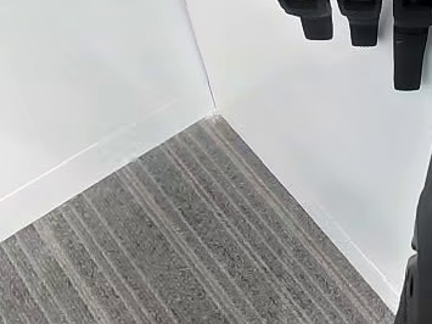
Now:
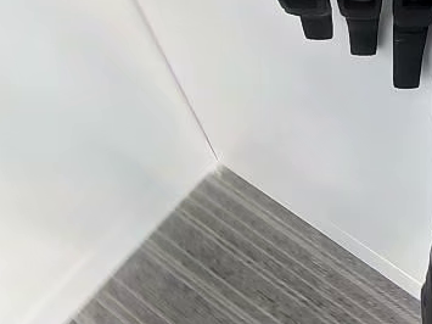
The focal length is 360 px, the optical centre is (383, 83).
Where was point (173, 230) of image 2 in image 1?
[153, 164]
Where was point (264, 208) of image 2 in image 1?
[249, 166]
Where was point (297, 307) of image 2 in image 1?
[255, 272]
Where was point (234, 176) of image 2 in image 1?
[228, 127]
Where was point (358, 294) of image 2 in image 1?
[320, 276]
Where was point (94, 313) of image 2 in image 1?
[54, 223]
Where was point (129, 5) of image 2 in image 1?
out of view
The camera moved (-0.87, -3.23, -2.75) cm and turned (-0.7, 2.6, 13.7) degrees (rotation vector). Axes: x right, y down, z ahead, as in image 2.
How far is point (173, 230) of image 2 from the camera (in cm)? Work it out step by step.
Match in image 1: (153, 164)
Lens distortion: small
With the camera's turn undone = (153, 164) rotated by (0.7, -2.6, -13.7) degrees = (157, 217)
Parallax in x = 157 − 173 = -16 px
Pixels from centre = 157 − 383 = -226 px
Depth = (focal length × move right − pixels from centre × move ahead) ÷ parallax = (360 × (-0.87) − (-226) × (-2.75)) ÷ (-16) = (-313.2 − 621.5) ÷ (-16) = -934.7 ÷ (-16) = 58.4 cm
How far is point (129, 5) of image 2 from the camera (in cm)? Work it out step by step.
Match in image 1: out of view, so can't triangulate
Depth by eye ≈ 33.4 cm
